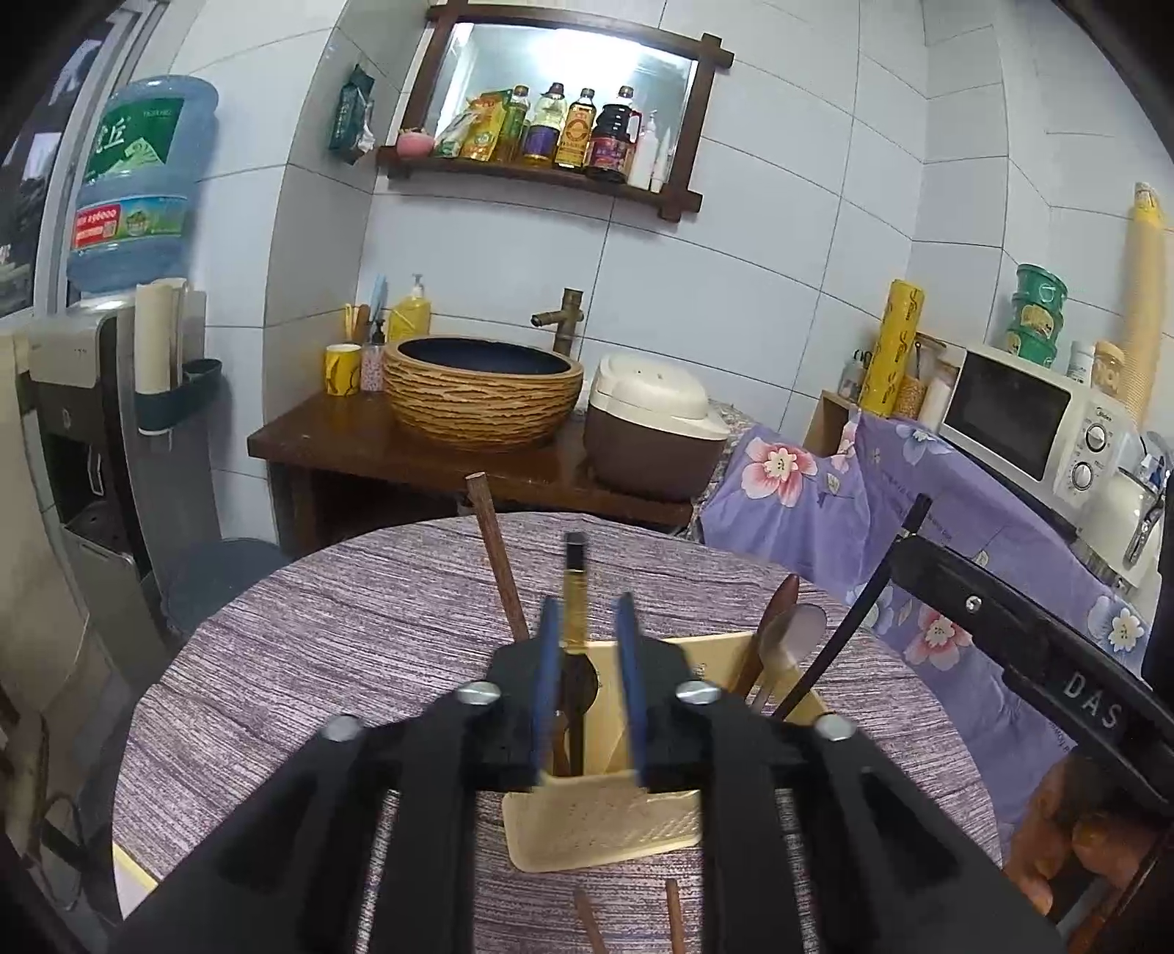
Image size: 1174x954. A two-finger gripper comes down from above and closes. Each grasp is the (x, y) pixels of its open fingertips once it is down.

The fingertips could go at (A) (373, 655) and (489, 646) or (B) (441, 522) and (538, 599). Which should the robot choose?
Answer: B

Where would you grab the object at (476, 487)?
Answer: [[461, 573], [511, 547]]

